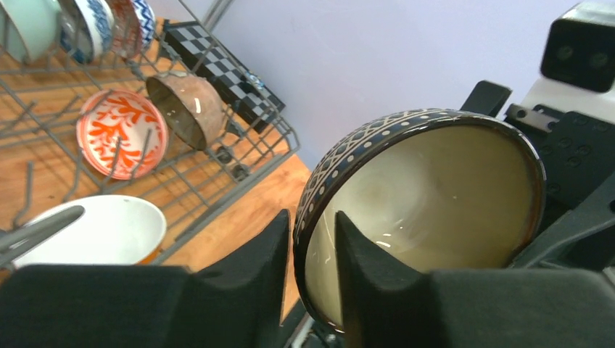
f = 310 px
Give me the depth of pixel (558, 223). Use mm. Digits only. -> 149
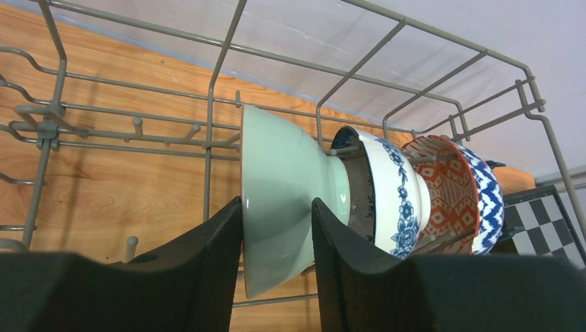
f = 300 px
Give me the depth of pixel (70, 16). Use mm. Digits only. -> 267
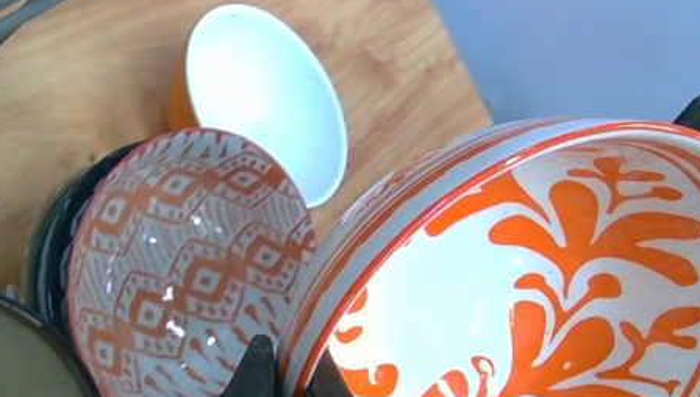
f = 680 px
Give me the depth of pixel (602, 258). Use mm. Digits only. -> 174
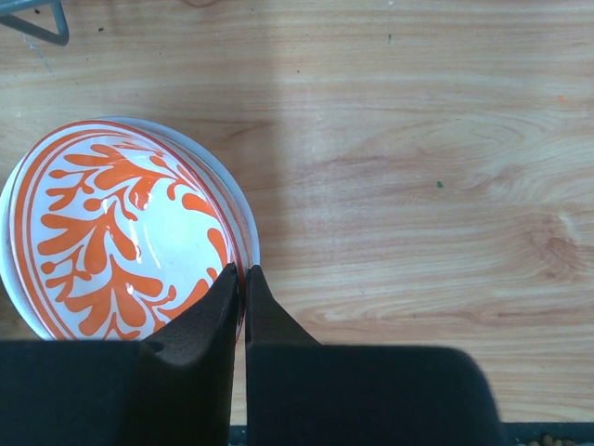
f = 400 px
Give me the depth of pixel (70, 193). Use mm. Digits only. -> 172
